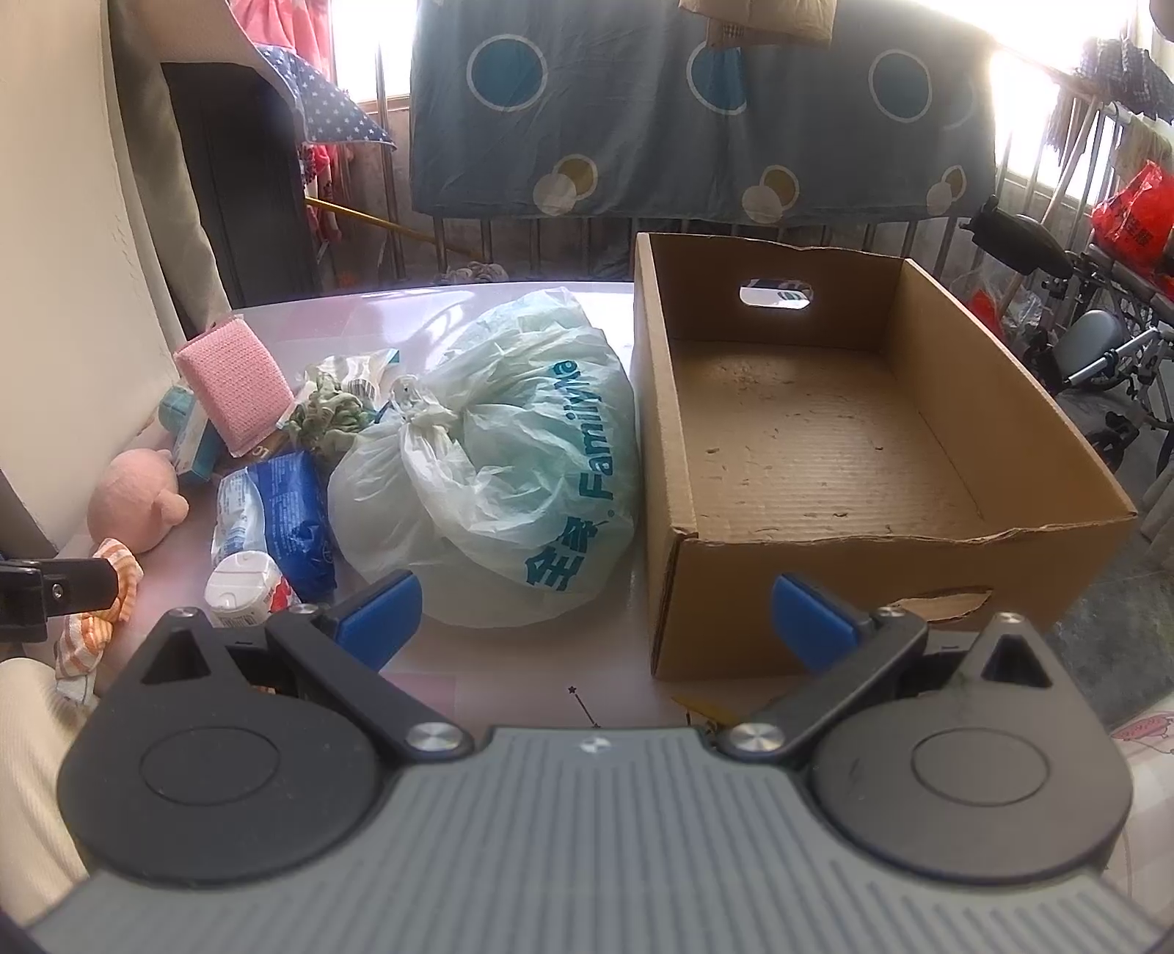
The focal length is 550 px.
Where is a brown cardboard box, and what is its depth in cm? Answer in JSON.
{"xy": [862, 442], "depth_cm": 41.8}
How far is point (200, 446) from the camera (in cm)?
36.3
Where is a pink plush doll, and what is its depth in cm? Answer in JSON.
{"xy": [136, 505], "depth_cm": 30.3}
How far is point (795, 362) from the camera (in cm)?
51.1
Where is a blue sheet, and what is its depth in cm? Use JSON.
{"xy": [544, 107], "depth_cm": 122.7}
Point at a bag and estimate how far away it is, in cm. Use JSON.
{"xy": [495, 481], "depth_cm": 28.4}
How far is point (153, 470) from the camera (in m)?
0.325
